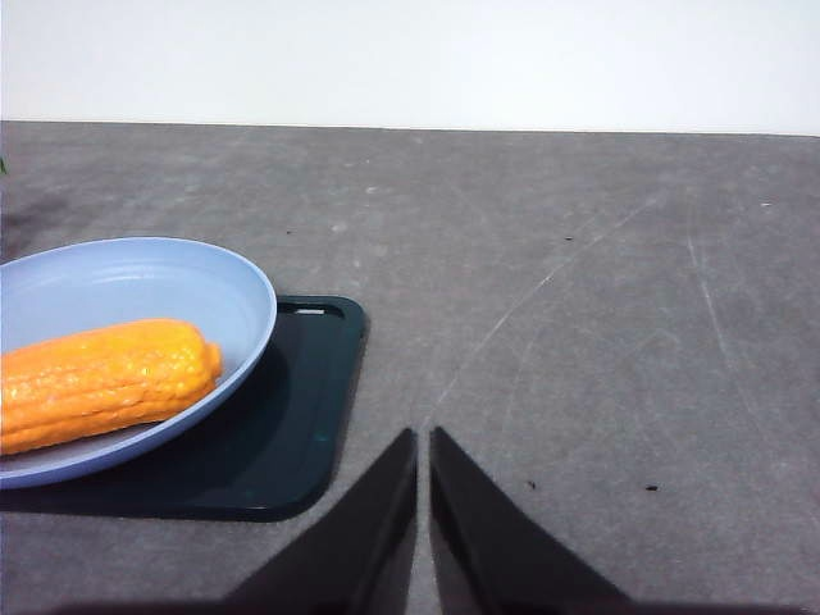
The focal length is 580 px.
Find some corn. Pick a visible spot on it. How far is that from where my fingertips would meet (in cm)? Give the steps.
Where the fingertips would meet: pixel (424, 444), depth ≈ 12.3 cm
Corn: pixel (101, 383), depth ≈ 24.9 cm
Forward = object depth − fingertip depth = 24.9 − 12.3 = 12.6 cm
Right of the fingertips ≈ -13.7 cm
Down from the fingertips ≈ 0.4 cm
Distance = √(forward² + right² + down²) = √(12.6² + (-13.7)² + 0.4²) = 18.6 cm
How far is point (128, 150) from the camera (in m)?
0.631
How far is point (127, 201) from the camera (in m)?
0.517
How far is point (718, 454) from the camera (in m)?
0.273
